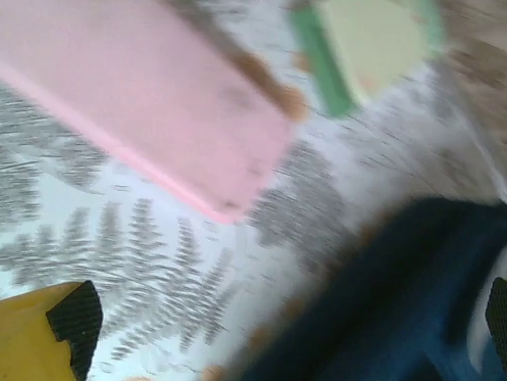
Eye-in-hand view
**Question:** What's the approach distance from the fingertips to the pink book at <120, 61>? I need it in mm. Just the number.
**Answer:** 151

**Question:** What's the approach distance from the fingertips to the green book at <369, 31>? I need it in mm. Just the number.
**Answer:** 280

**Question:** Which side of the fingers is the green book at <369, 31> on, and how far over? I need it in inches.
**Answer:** right by 2.7

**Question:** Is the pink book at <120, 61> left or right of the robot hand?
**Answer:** left

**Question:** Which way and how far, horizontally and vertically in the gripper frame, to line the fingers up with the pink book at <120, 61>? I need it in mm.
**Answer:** left by 94 / up by 22

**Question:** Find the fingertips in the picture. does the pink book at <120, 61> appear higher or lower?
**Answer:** higher

